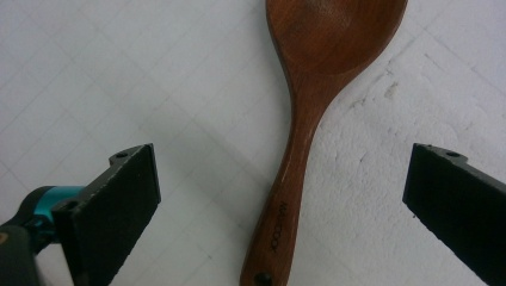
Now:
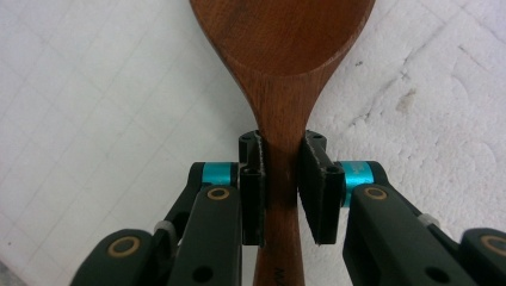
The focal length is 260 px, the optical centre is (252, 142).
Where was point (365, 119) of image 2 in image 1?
[362, 103]
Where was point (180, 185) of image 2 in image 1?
[209, 154]
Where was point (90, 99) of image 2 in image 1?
[131, 78]
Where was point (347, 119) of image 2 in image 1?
[348, 103]
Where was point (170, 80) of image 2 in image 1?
[206, 66]
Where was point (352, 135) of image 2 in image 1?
[352, 115]
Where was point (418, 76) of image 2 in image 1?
[399, 73]
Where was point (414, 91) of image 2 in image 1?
[397, 83]
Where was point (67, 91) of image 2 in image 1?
[111, 70]
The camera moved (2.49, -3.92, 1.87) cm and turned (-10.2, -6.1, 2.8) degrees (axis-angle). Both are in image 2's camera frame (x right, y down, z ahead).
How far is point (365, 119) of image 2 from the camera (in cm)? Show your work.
Same point in image 1: (362, 103)
Lens distortion: small
Corrected for the turn = (362, 103) rotated by (10.2, 6.1, -2.8) degrees = (399, 43)
Shift in y = 43 − 119 = -76 px
Pixels from centre = 43 − 142 = -99 px
Depth = (focal length × move down − pixels from centre × move ahead) / shift = (260 × (-3.92) − (-99) × 1.87) / (-76) = (-1019.2 − (-185.13)) / (-76) = -834.07 / (-76) = 11.0 cm
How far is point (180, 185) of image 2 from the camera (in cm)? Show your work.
Same point in image 1: (209, 154)
Lens distortion: small
Corrected for the turn = (209, 154) rotated by (10.2, 6.1, -2.8) degrees = (236, 109)
Shift in y = 109 − 185 = -76 px
Pixels from centre = 109 − 142 = -33 px
Depth = (focal length × move down − pixels from centre × move ahead) / shift = (260 × (-3.92) − (-33) × 1.87) / (-76) = (-1019.2 − (-61.71)) / (-76) = -957.49 / (-76) = 12.6 cm
